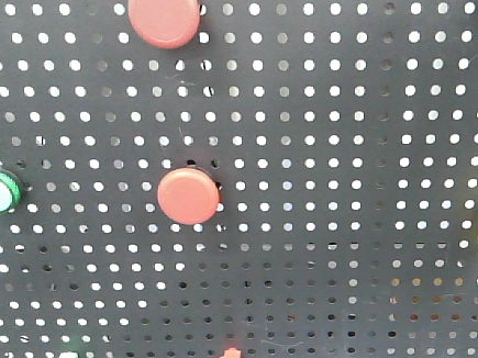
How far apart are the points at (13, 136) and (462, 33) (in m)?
0.290
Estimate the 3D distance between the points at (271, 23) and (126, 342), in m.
0.262
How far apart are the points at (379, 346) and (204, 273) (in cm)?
14.8
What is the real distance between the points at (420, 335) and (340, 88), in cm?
20.0
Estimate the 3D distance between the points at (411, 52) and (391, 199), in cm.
9.7
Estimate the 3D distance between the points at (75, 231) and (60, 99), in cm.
9.3
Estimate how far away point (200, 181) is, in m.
0.341
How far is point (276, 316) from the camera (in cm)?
41.6
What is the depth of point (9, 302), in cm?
40.8
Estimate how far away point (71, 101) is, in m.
0.342
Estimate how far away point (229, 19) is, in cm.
32.2
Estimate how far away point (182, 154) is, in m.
0.356
